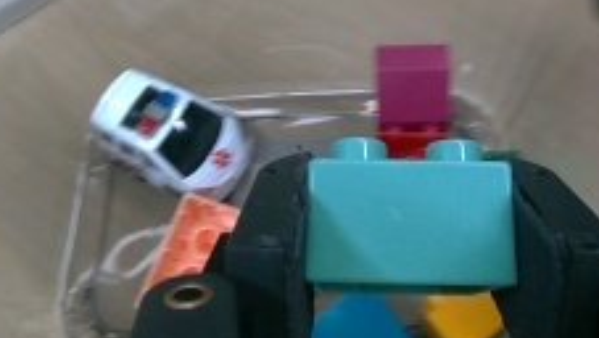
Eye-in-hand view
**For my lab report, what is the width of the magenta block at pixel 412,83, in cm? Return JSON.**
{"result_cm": 3.0}

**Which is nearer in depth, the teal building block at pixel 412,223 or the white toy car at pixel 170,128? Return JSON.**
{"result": "teal building block"}

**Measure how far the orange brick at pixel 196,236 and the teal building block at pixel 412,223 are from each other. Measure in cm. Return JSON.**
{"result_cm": 15.9}

